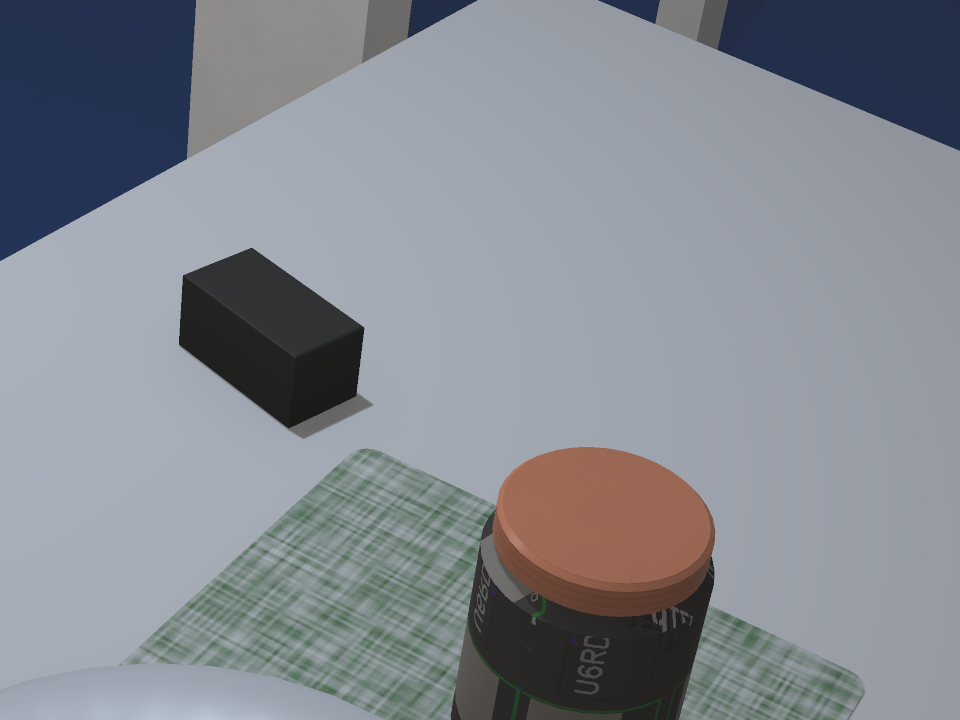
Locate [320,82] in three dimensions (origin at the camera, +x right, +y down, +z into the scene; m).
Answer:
(-0.150, -0.261, 2.026)

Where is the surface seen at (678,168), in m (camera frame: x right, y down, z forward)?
(0.107, -0.103, 1.158)

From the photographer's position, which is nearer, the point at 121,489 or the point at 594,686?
the point at 594,686

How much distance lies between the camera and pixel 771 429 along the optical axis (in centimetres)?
97.7

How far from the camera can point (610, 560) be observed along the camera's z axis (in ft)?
2.349

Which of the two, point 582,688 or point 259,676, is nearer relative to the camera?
point 582,688

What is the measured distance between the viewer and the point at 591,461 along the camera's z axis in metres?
0.758

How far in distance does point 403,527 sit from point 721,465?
0.154 metres

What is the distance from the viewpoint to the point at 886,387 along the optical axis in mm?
1016

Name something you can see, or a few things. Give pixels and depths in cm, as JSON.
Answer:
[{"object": "jar", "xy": [587, 592], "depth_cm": 70.8}]

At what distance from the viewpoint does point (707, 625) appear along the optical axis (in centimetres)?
86.2

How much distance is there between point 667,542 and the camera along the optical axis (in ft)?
2.386

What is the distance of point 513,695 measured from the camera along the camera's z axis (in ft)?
2.432

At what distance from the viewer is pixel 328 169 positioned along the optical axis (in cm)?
111.0

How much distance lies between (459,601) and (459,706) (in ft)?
0.275

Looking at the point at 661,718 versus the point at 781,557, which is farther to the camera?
the point at 781,557

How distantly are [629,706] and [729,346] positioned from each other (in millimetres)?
323

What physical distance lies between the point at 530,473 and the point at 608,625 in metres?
0.064
